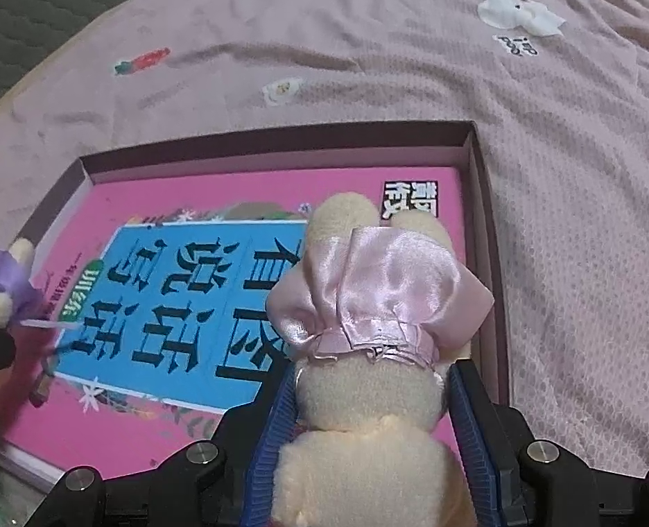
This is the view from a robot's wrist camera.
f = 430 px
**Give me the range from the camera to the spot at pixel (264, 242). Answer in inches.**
Somewhere near 9.3 in.

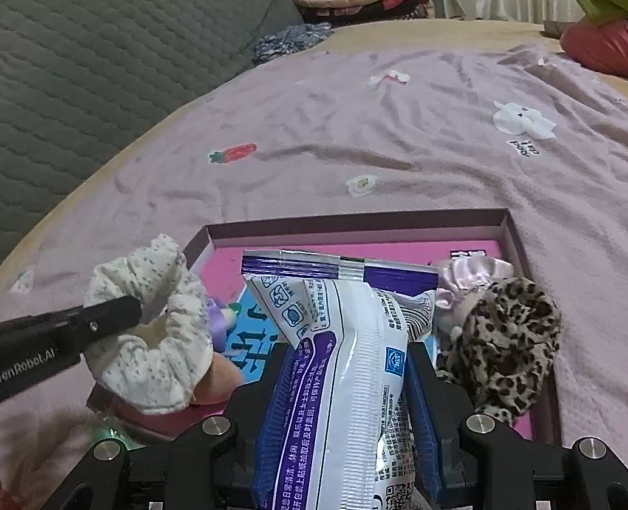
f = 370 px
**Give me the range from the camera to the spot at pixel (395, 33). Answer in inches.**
Somewhere near 46.6 in.

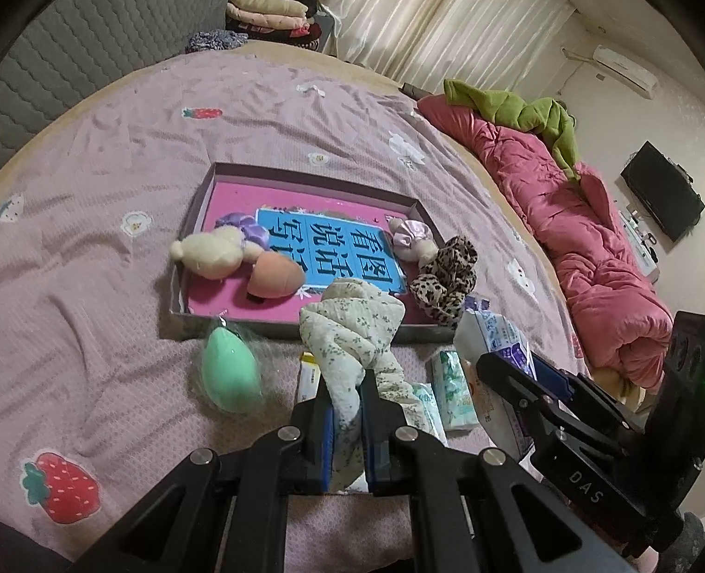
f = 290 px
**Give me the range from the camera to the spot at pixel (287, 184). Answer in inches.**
Somewhere near 13.9 in.

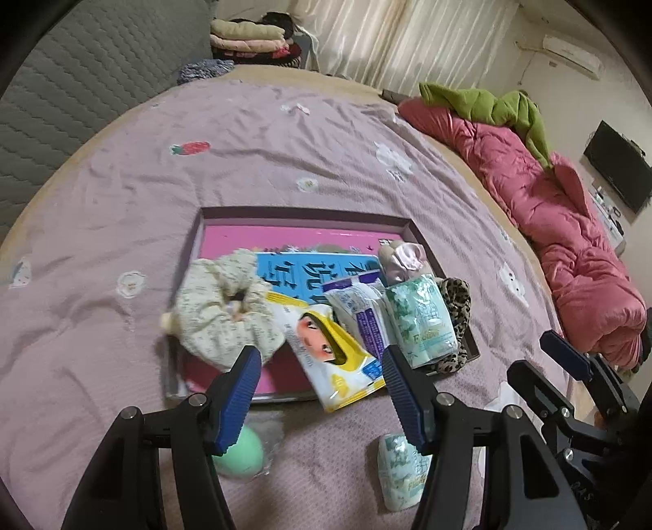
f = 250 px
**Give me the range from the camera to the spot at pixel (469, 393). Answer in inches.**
Somewhere near 9.3 in.

